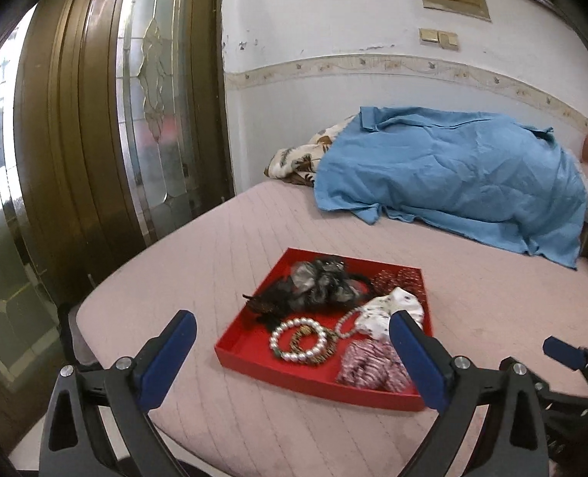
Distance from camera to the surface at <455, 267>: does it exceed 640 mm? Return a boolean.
False
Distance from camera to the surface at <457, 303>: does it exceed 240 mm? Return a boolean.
True
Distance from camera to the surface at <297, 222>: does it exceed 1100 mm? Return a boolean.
False
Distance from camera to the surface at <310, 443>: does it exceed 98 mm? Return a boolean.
True
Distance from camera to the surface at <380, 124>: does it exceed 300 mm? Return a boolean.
True
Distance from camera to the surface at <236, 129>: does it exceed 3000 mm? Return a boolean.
False
